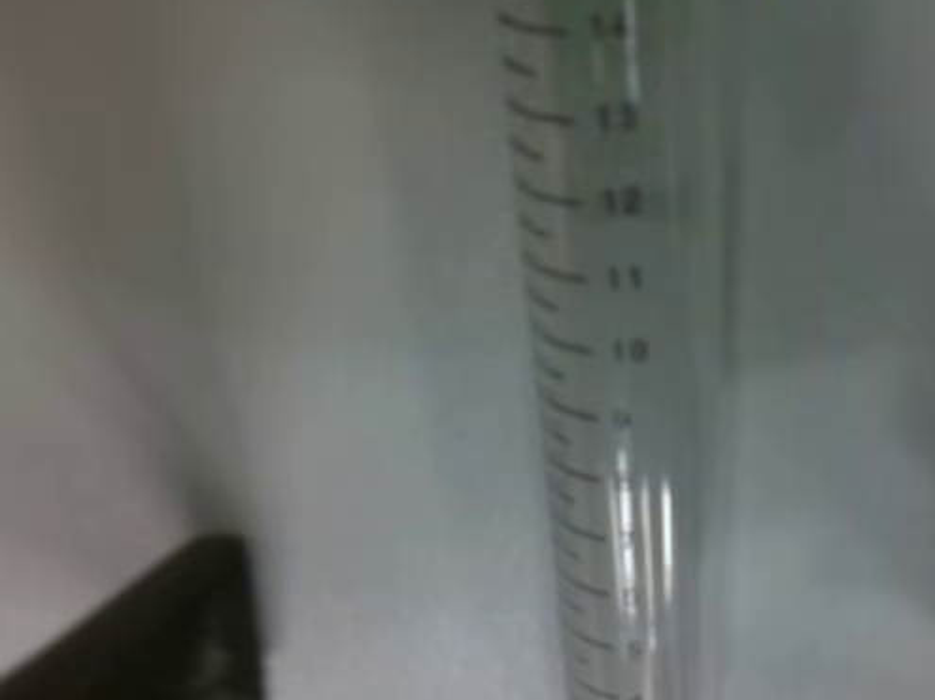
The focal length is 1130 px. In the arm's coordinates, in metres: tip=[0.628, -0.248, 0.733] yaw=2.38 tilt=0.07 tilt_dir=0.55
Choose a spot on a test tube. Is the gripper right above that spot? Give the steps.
Test tube: pixel (605, 400)
Spot straight below the gripper: (644, 621)
Offset right in the picture ~ -0.004 m
Offset up in the picture ~ 0.028 m
Picture right, in the arm's axes = (cos(yaw), sin(yaw)) = (cos(2.38), sin(2.38)) = (-0.724, 0.690)
Picture up, in the arm's axes = (-sin(yaw), cos(yaw)) = (-0.690, -0.724)
Move = offset right * picture right + offset up * picture up = -0.004 * (-0.724, 0.690) + 0.028 * (-0.690, -0.724) = (-0.016, -0.023) m
New position = tip + move = (0.628, -0.248) + (-0.016, -0.023) = (0.612, -0.271) m
Distance to move = sqrt((-0.016)**2 + (-0.023)**2) = 0.028 m
Lined up (within 0.02 m)? 0.028 >= 0.02, so no
